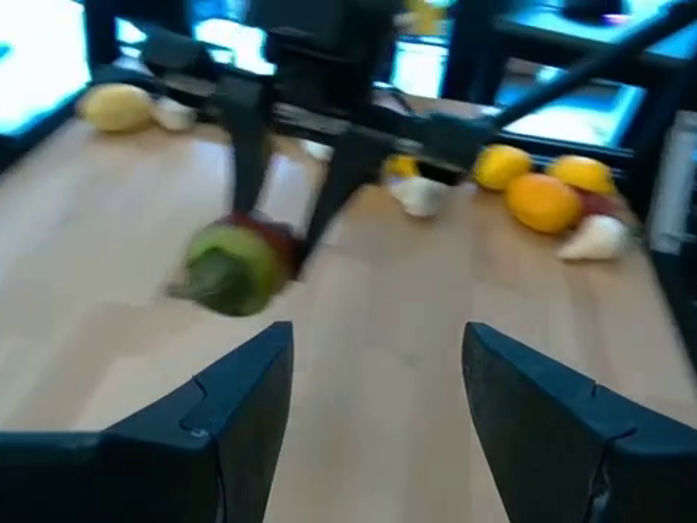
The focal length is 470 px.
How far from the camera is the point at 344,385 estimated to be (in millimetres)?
366

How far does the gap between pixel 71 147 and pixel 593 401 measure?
0.638 m

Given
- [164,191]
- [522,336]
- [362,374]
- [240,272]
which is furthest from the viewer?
[164,191]

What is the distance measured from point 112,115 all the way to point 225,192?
0.626ft

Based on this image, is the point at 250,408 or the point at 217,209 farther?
the point at 217,209

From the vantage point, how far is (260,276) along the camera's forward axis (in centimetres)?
19.5

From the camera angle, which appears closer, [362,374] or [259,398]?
[259,398]

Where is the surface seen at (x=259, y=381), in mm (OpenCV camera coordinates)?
(-14, 19, 75)

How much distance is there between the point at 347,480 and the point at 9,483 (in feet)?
1.013

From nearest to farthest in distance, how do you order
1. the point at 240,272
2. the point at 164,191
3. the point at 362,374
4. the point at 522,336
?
the point at 240,272, the point at 362,374, the point at 522,336, the point at 164,191

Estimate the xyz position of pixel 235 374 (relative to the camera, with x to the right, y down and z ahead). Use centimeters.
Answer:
(-1.9, 1.9, 7.8)

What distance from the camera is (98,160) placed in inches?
21.50

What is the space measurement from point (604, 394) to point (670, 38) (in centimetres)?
56.8

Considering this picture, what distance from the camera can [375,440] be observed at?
336mm

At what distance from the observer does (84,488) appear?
0.036m

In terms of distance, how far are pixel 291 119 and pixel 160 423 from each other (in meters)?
0.208

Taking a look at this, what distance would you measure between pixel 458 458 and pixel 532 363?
28.0 centimetres

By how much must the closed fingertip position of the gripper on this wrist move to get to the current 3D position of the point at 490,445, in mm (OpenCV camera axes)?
(20, 15, -19)

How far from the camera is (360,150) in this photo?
0.224 metres

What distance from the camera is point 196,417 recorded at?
0.207 feet

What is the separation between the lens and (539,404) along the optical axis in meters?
0.072

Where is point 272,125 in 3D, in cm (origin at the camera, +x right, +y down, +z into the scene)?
(-4.0, -7.1, 24.6)

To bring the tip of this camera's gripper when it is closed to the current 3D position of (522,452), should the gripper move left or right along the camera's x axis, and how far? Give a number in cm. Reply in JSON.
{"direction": "right", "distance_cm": 2.2}

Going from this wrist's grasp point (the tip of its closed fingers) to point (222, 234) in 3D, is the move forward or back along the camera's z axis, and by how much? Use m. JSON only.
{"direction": "forward", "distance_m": 0.082}

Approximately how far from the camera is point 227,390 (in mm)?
72

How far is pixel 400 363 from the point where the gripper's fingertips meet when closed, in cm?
28.4

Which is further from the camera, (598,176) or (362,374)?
(598,176)
